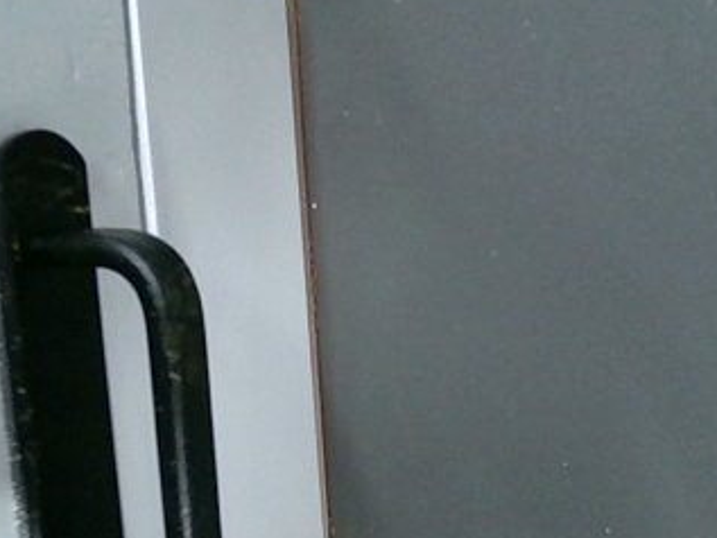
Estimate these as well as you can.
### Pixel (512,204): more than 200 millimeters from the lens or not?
yes

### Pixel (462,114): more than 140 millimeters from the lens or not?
yes

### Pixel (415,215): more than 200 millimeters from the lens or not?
yes

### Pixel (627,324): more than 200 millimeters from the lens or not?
yes

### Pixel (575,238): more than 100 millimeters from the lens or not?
yes

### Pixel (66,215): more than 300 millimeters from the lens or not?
no

